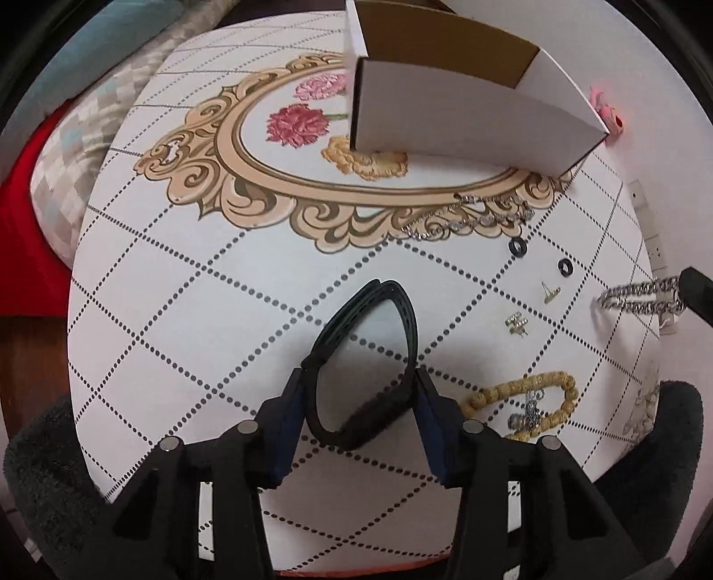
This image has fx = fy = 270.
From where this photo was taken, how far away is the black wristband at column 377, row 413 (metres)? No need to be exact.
0.12
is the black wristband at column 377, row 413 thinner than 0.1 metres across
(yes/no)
Yes
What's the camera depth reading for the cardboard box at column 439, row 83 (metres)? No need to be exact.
0.10
